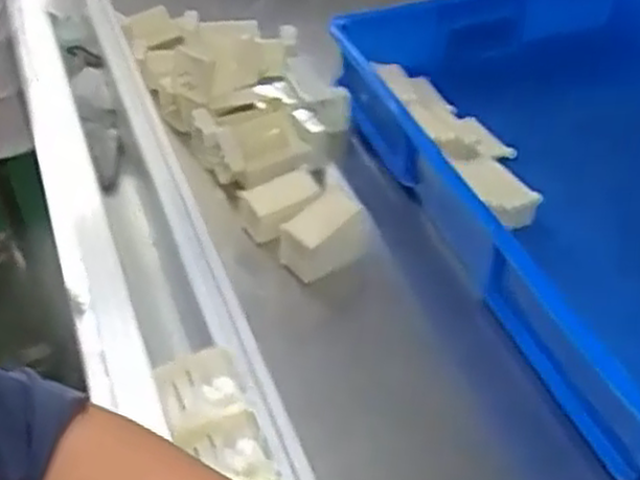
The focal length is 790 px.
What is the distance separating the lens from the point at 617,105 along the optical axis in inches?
42.87

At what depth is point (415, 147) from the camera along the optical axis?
83.4 cm

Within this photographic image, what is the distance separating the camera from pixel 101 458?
355 millimetres

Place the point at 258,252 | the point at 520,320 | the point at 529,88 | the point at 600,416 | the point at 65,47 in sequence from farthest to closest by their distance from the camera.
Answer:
the point at 529,88
the point at 65,47
the point at 258,252
the point at 520,320
the point at 600,416

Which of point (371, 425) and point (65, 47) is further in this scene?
point (65, 47)

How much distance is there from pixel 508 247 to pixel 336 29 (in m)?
0.448

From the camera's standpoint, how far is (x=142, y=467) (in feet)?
1.158

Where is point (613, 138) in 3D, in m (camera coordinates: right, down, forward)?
(0.387, -0.136, 1.104)

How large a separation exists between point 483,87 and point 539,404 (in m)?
0.556

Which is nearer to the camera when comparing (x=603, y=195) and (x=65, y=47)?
(x=65, y=47)

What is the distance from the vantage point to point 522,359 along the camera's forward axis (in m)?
0.687

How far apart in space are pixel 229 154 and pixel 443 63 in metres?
0.402

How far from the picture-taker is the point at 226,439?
47.9 cm

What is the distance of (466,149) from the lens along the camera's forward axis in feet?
2.916

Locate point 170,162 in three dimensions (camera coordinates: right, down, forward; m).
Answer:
(-0.130, -0.067, 0.678)

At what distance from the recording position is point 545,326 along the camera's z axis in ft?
2.159

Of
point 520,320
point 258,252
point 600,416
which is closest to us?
point 600,416

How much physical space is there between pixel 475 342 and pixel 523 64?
503 millimetres

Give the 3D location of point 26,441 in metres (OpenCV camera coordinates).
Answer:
(-0.130, 0.090, 0.343)

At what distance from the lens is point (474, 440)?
2.218 ft

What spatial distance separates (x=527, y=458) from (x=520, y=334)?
10.1 centimetres

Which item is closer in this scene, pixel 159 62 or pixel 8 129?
pixel 159 62

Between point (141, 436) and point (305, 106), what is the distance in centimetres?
63.2
